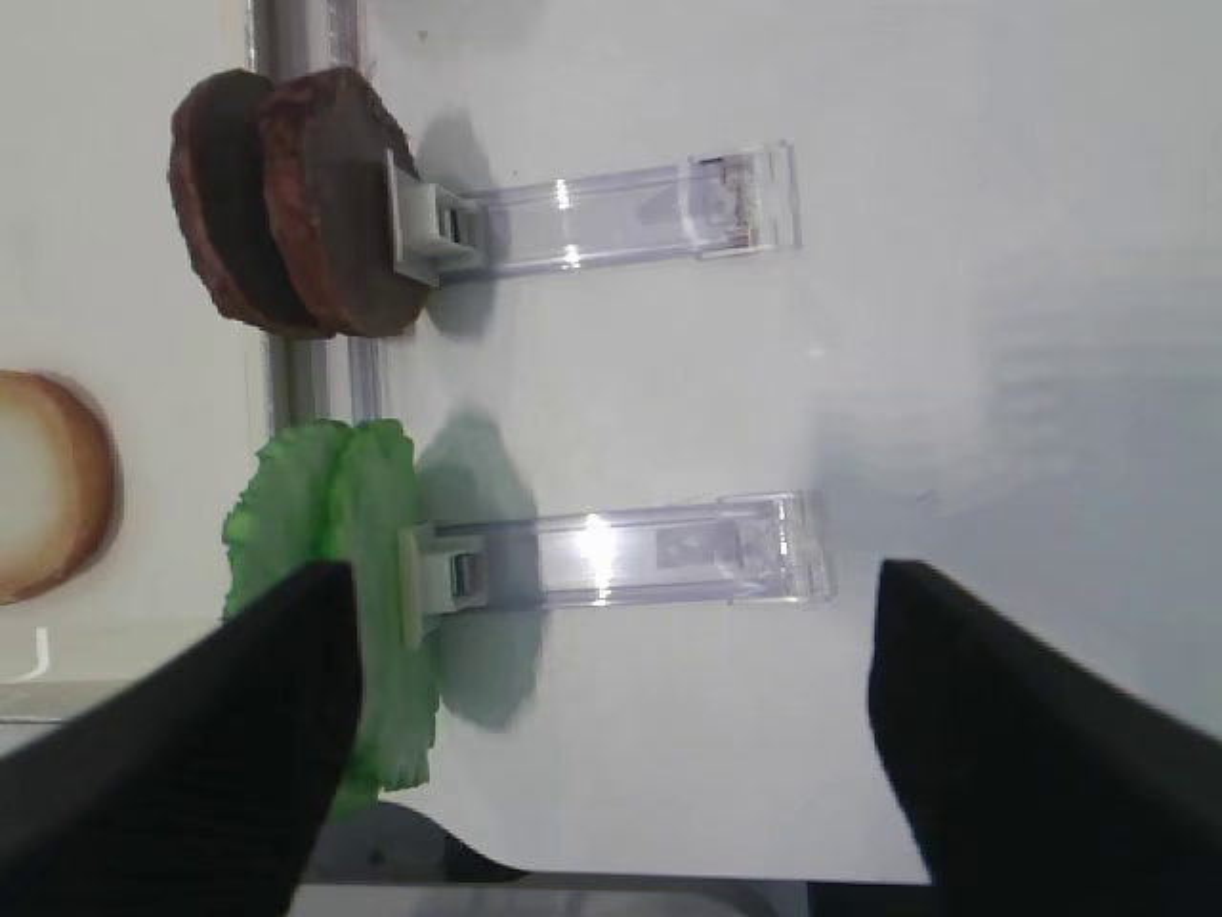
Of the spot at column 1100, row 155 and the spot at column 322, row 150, the spot at column 322, row 150 is higher.
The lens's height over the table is 33.9 centimeters.
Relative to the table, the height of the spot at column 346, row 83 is 6.5 centimeters.
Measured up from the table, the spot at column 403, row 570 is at 5.6 centimeters.
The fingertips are 21.9 centimeters off the table.
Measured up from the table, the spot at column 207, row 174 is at 8.7 centimeters.
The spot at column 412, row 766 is 5.8 centimeters above the table.
